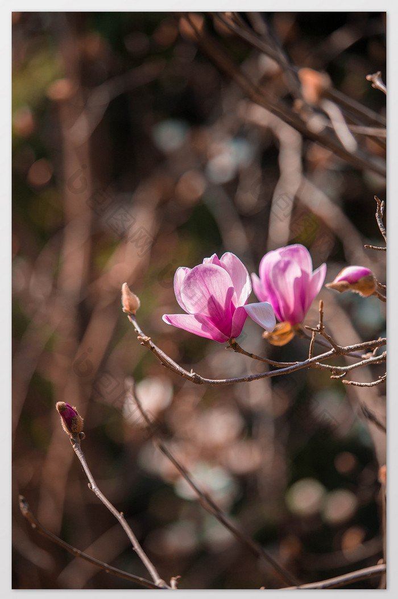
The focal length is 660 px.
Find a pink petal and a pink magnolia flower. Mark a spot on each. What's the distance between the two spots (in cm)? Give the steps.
Pink petal: pixel (195, 326), depth ≈ 57.5 cm
Pink magnolia flower: pixel (217, 300), depth ≈ 56.9 cm
Offset in the image plane ≈ 3.0 cm
Depth offset = 57.5 - 56.9 = 0.6 cm
Distance = √(offset in the image plane² + depth offset²) = √(3.0² + 0.6²) = 3.1 cm
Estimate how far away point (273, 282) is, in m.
0.567
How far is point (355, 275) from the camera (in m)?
0.529
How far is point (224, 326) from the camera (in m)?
0.575
